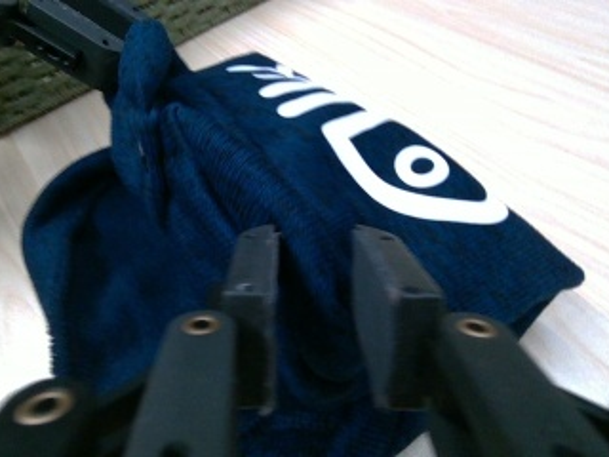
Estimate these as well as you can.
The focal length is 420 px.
The depth at point [391, 301] is 7.5cm.
The distance from the camera to point [608, 181] is 21.4cm.
Between point [193, 181] and point [174, 410], the nearer to the camera turns out to be point [174, 410].
Between point [569, 301] and point [387, 88], the one lying at greater depth is point [387, 88].
The distance from the camera to point [558, 96] is 25.3cm.
